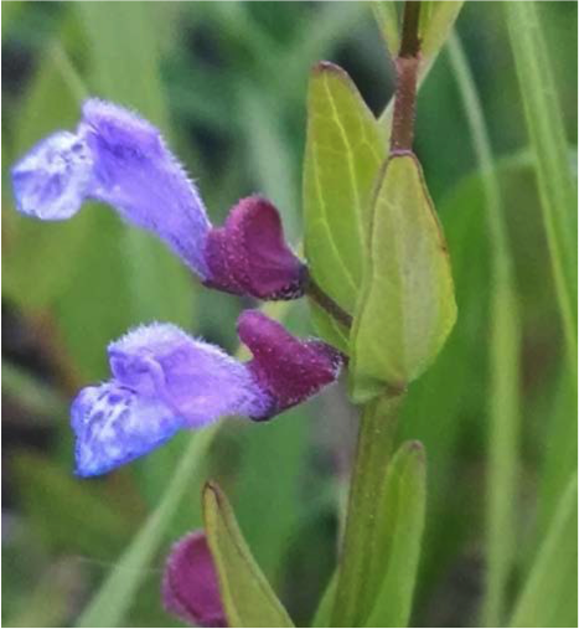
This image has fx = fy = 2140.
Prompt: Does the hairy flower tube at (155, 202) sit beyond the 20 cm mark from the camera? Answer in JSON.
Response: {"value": false}

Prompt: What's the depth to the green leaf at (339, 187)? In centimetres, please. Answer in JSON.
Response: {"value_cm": 8.7}

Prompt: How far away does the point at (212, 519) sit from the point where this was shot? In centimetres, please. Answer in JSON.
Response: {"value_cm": 8.3}

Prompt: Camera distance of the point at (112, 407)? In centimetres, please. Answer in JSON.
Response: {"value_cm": 7.8}

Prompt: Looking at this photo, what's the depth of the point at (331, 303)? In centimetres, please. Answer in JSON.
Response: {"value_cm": 8.6}

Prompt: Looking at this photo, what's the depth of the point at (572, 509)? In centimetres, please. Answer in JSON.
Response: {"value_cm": 8.9}

